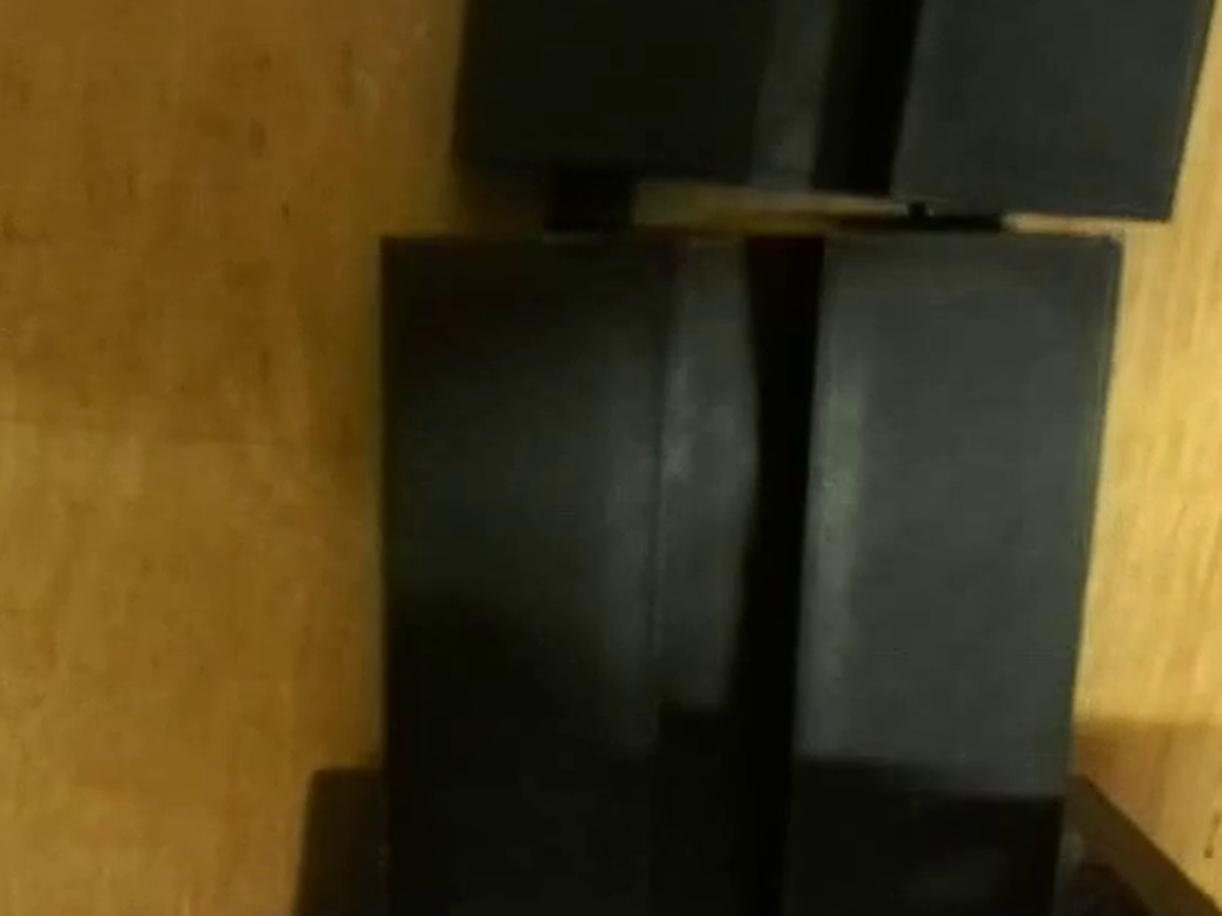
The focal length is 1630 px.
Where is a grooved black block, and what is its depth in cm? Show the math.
Position in the image: (786, 9)
Endpoints: (469, 2), (1207, 24)
Size in the image = sqrt((1207 - 469)**2 + (24 - 2)**2) = 738 px
True size ~ 6.0 cm
Distance from the camera = focal length * true size / size in the image = 1630 * 6.0 / 738 = 13.3 cm
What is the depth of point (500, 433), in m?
0.138
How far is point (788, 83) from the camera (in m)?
0.134
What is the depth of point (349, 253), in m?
0.156
